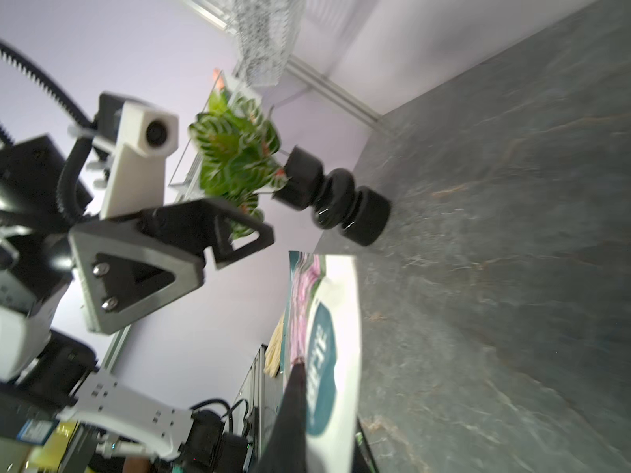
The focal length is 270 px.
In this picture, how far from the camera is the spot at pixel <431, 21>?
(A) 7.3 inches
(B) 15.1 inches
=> B
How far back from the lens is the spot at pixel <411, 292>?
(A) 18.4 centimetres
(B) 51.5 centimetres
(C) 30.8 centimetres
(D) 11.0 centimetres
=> C
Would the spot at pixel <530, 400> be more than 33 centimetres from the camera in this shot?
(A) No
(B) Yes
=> A
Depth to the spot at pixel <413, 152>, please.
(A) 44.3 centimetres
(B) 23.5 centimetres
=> A
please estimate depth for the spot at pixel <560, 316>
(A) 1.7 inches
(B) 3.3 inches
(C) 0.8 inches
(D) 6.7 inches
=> D
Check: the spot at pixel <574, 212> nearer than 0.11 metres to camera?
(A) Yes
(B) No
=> B
